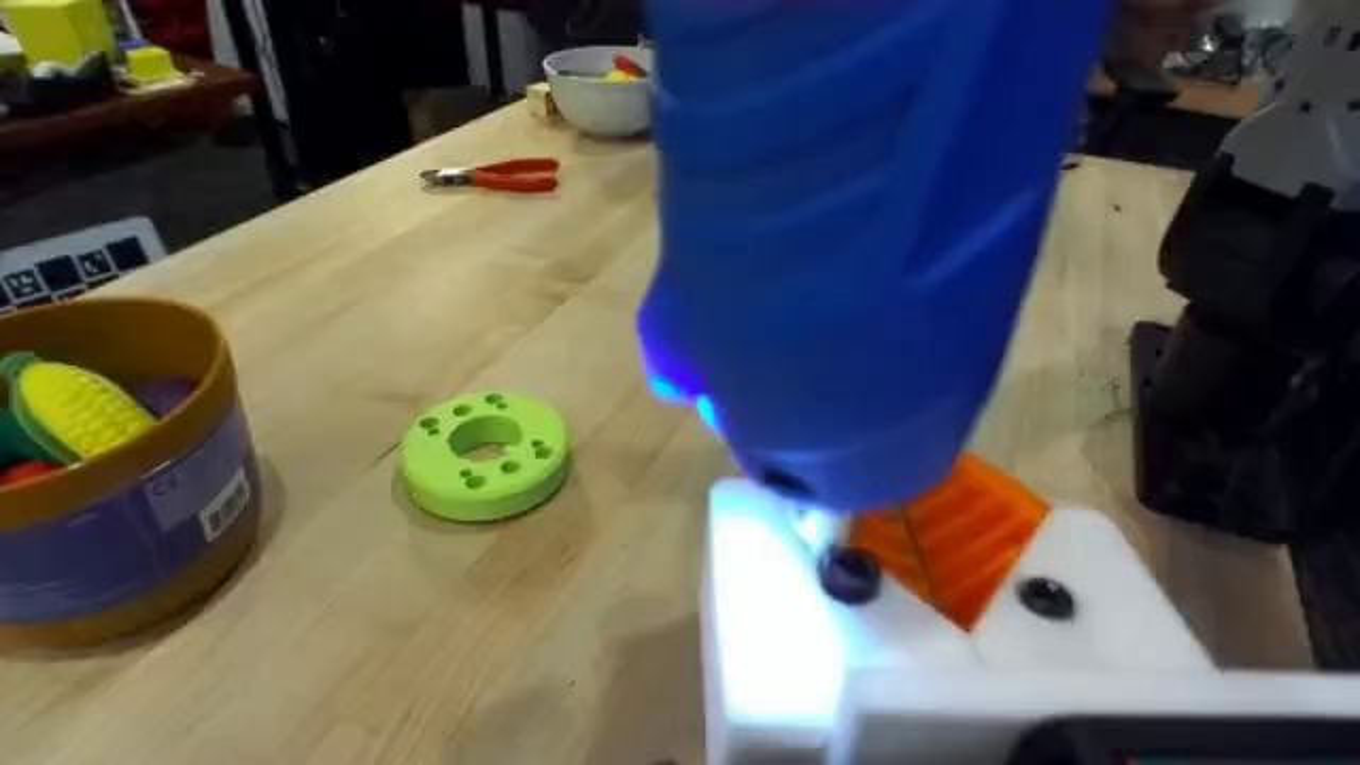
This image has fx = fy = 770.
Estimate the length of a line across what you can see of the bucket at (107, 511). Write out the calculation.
Physical size ~ 15.5 cm
Edge pixels: (131, 298), (131, 632)
Apparent size = 632 - 298 = 334 px
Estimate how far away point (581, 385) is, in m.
0.49
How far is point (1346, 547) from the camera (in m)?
0.37
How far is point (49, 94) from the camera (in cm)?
122.0
